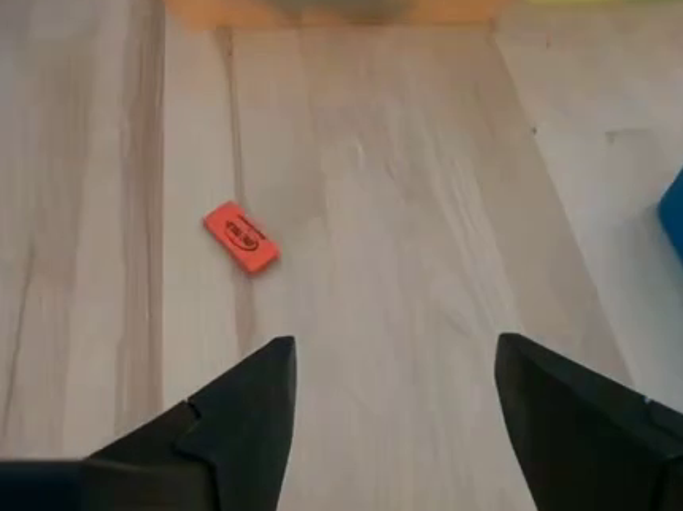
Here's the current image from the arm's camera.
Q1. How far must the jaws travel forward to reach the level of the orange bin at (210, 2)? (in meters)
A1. 0.292

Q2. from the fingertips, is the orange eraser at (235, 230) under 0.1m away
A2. no

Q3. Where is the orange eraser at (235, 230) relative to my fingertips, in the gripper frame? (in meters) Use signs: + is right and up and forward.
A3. [-0.071, -0.025, 0.176]

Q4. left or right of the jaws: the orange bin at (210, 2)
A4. left

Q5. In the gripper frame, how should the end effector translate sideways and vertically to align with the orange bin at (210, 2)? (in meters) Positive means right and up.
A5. [-0.103, 0.103]

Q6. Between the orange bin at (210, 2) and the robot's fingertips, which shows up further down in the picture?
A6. the robot's fingertips

